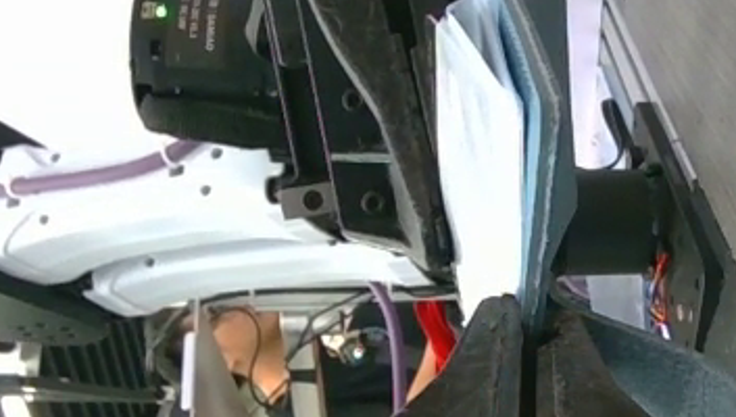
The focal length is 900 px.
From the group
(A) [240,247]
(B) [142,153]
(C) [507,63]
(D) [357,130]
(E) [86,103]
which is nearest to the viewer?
(C) [507,63]

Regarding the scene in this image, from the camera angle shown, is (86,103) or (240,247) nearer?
(240,247)

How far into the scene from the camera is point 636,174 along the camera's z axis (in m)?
0.503

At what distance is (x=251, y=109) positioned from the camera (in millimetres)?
348

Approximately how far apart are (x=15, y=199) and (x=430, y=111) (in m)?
0.337

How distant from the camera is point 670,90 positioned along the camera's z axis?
522 mm

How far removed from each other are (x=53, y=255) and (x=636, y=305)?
0.338 metres

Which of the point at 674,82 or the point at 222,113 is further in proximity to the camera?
the point at 674,82

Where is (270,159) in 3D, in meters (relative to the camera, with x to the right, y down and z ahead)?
(-0.041, -0.021, 0.414)

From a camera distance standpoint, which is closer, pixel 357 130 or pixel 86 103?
pixel 357 130

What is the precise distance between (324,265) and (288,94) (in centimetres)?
23.8

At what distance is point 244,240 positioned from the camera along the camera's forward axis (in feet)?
1.633

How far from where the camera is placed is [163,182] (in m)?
0.451

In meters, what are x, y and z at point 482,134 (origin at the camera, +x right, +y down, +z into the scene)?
(0.020, -0.013, 0.153)

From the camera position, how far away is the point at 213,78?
1.115 feet

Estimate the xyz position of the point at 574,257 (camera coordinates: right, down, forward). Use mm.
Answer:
(116, 28, 496)

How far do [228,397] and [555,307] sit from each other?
76.8 centimetres

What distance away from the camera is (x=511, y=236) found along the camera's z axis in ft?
0.452

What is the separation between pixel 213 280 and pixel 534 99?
418 mm

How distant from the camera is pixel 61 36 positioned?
2.608ft

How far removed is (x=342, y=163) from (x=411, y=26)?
1.89 inches

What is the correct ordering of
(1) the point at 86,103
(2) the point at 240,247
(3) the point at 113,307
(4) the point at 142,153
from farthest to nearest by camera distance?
(1) the point at 86,103 > (3) the point at 113,307 > (2) the point at 240,247 > (4) the point at 142,153

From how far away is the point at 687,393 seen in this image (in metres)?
0.127
